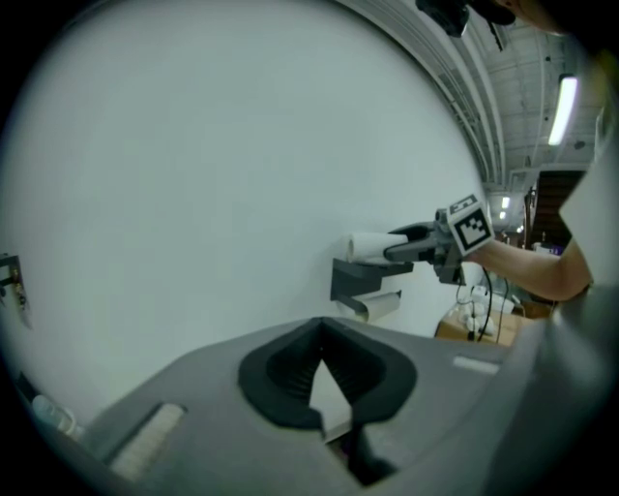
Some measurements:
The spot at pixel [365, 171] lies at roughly thirty centimetres from the camera.
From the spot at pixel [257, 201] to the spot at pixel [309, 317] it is twenty-three centimetres.
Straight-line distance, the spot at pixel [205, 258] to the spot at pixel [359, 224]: twenty-nine centimetres.
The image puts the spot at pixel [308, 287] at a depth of twenty-seven centimetres.
